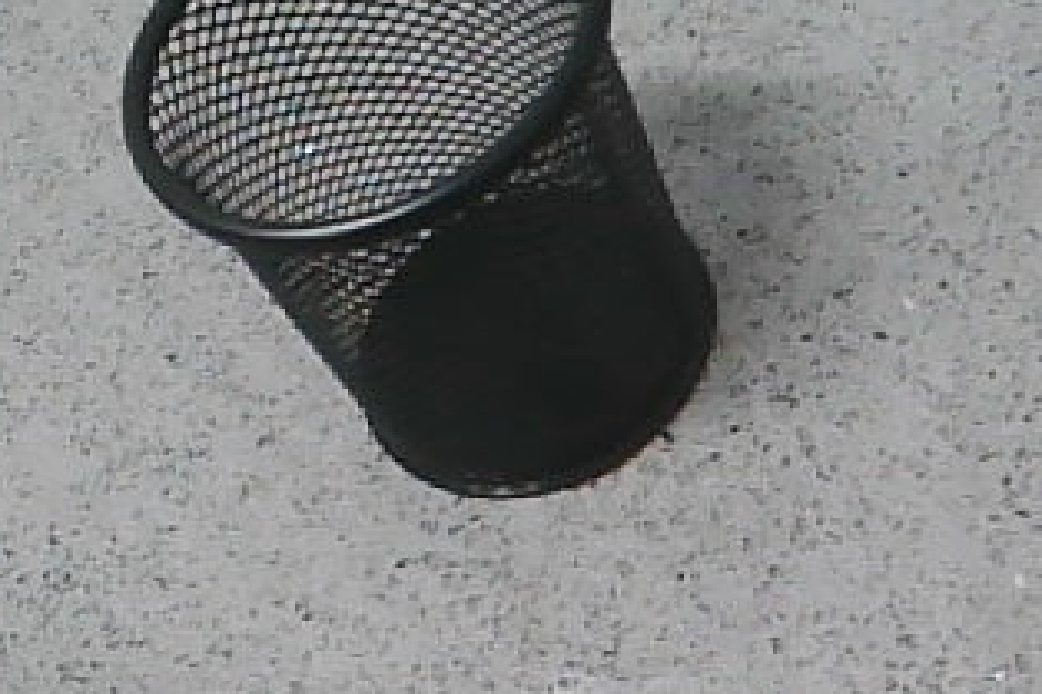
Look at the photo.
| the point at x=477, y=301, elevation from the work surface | 64 mm |
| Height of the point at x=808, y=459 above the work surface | 0 mm |
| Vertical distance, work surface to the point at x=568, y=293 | 53 mm |
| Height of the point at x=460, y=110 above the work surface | 42 mm |
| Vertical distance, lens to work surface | 280 mm |
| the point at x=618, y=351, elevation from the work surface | 27 mm |
